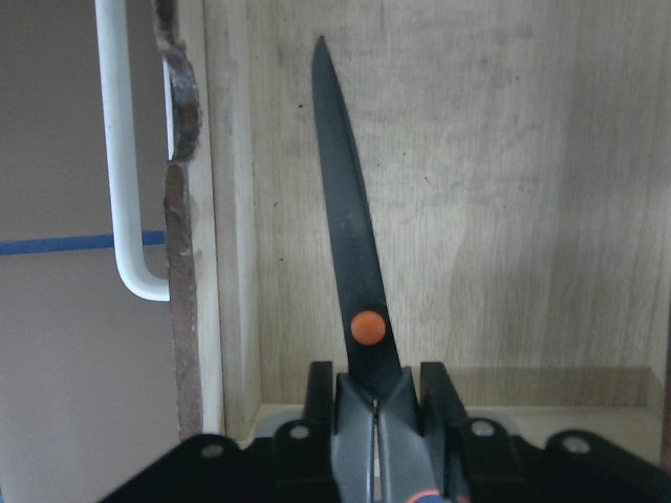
Query: If a grasp were aimed at the exact centre of this view, on which side of the gripper would the handle be, left or right?
Result: left
Query: A cursor meant for the handle was placed on the blade by mistake. Which direction, as seen in this photo, corrects it: left or right?
Result: left
